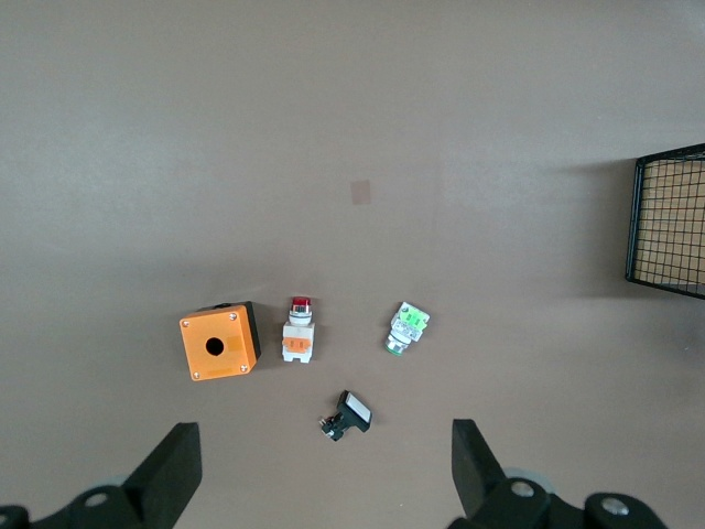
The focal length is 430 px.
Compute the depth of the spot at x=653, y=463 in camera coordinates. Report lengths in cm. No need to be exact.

58 cm.

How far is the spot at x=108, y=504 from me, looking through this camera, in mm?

101 mm.

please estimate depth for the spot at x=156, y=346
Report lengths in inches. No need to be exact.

22 in.

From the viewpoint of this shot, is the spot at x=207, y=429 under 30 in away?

Yes.

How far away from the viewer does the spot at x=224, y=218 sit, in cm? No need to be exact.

54 cm.

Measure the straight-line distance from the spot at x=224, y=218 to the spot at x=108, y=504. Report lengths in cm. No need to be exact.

47 cm.

